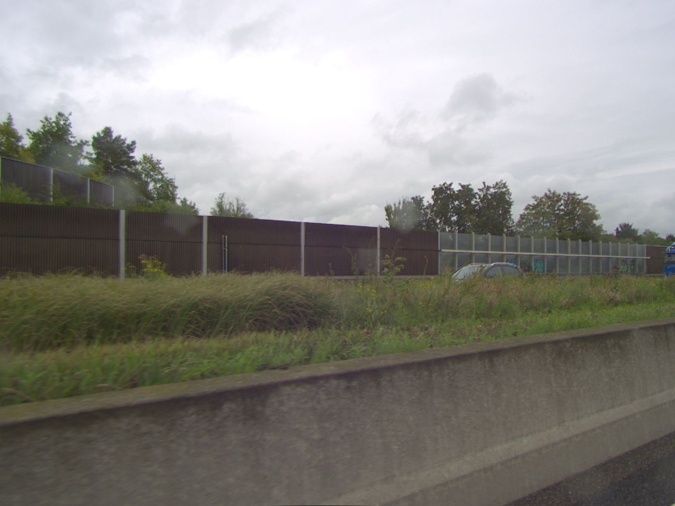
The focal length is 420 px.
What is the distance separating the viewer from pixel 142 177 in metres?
65.1

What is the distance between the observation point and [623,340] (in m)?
3.78

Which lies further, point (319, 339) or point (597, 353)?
point (597, 353)

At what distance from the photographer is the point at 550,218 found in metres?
58.1

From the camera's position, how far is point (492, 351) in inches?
108

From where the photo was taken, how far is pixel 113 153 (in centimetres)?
4756

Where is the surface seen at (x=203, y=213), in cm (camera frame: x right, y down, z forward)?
(-722, -201, 2208)

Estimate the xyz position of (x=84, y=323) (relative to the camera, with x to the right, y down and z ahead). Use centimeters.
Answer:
(-183, 49, 295)

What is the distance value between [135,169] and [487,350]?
6328 cm

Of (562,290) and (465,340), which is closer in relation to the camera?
(465,340)

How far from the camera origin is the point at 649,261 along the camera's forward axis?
5147cm

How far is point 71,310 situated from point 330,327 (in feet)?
6.87

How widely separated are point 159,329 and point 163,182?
6667 cm

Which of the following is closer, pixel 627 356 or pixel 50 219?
pixel 627 356

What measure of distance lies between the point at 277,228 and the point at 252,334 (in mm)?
21439

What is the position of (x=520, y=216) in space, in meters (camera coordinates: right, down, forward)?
(25.67, -4.99, 59.11)

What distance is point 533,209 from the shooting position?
191 ft

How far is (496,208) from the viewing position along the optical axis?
64.3 m

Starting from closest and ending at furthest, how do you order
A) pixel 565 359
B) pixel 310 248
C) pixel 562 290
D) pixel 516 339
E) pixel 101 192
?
1. pixel 516 339
2. pixel 565 359
3. pixel 562 290
4. pixel 310 248
5. pixel 101 192

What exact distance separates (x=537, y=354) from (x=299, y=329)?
194 cm

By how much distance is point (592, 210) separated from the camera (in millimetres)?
58680

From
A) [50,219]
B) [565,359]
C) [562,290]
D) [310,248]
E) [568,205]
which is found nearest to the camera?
[565,359]

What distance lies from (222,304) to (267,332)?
478 millimetres
